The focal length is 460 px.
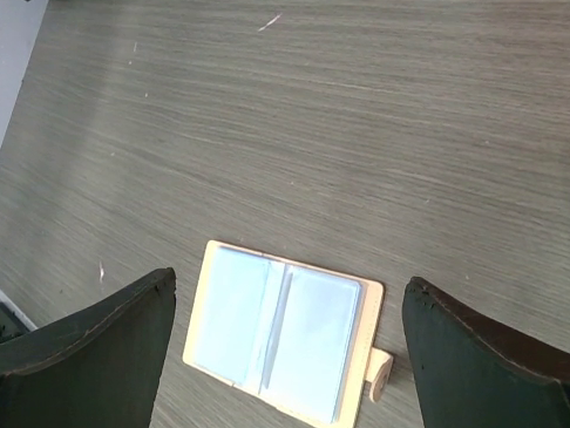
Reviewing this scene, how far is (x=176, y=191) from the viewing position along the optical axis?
42.3cm

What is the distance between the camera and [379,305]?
0.948 feet

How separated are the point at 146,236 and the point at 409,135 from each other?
26.3 centimetres

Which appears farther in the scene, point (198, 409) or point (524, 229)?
point (198, 409)

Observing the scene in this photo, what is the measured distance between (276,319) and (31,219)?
397mm

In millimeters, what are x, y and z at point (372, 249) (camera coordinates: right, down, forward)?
(58, 23, 302)

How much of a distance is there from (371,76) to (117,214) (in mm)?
288

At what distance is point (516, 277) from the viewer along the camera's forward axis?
9.81 inches

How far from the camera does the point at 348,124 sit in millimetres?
329

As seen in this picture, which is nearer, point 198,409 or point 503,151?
point 503,151

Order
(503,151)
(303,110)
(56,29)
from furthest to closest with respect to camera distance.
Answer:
(56,29) > (303,110) > (503,151)

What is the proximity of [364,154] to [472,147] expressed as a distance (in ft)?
0.236

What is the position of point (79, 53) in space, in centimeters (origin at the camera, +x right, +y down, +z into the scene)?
(-25.2, -19.6, 57.0)

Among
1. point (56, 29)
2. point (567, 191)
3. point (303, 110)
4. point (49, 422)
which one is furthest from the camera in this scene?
point (56, 29)

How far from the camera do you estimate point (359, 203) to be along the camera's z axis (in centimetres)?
31.3

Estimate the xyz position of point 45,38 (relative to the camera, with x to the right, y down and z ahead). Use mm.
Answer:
(-324, -237, 629)

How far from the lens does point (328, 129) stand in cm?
33.9

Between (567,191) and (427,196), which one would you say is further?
(427,196)

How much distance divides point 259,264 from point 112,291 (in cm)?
19.1

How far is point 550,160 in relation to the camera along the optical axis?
250 mm

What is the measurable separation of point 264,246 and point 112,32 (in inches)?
13.62

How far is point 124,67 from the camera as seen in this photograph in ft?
1.658

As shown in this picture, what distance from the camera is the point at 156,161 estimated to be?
446 mm
